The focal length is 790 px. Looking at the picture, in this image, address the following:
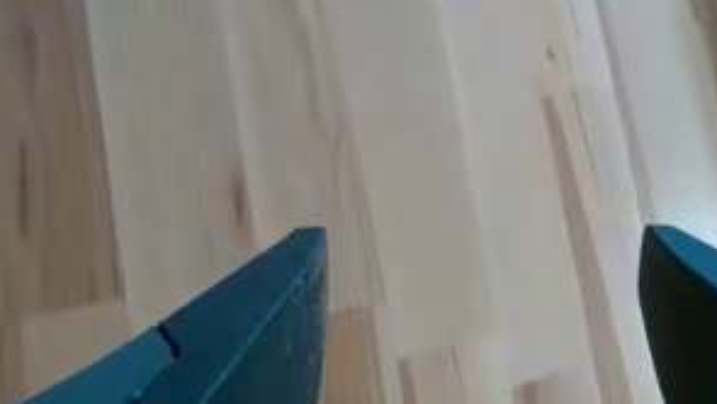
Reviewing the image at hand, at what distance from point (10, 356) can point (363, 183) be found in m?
0.13

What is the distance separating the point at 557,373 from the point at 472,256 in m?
0.06

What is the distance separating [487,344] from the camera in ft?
1.03

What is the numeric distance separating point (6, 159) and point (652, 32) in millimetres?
293

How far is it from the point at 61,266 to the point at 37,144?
3.8cm

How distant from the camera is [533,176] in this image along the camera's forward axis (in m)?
0.33

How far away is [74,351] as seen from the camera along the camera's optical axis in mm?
247

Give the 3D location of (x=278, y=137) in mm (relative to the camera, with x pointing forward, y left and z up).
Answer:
(283, 28, 23)

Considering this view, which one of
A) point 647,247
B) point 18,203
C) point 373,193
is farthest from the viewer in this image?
point 373,193

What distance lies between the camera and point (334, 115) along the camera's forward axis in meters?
0.29

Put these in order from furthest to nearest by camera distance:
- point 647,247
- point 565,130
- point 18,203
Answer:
point 565,130 > point 18,203 > point 647,247

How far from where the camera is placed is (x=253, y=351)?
7.4cm

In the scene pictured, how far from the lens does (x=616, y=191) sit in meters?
0.35

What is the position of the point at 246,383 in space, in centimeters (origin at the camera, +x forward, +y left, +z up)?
(7.3, 1.0, -1.6)

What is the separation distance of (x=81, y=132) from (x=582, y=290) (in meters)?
0.21

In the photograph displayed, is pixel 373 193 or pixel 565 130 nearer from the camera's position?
pixel 373 193

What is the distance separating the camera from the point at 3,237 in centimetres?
24.1

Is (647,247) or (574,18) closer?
(647,247)

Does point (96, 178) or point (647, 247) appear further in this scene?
point (96, 178)

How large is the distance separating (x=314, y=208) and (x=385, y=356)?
0.196 feet

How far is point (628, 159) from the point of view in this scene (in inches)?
14.12

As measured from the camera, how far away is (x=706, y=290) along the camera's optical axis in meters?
0.09

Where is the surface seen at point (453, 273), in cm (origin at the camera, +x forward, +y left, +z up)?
(30.9, -3.8, -2.7)
